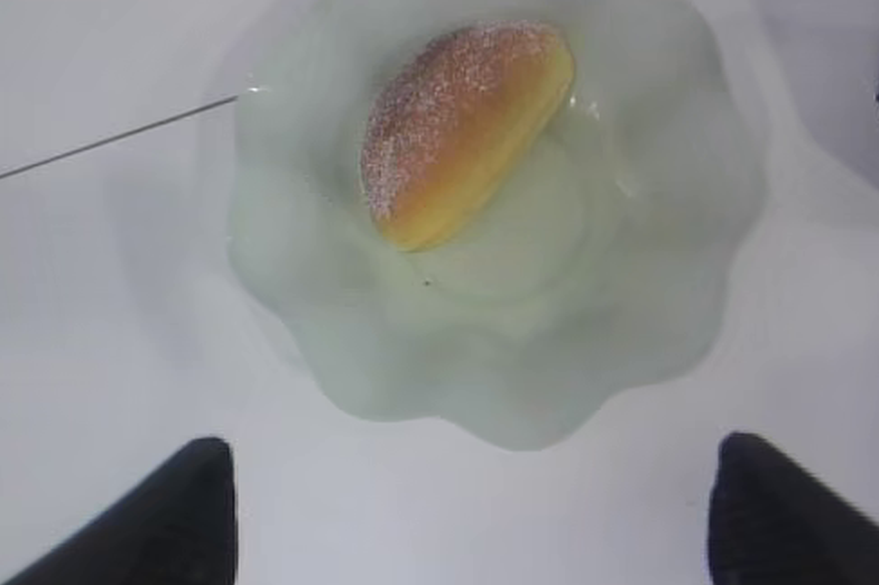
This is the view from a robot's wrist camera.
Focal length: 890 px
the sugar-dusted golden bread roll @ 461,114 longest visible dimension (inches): 4.2
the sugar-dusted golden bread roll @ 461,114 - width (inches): 2.5
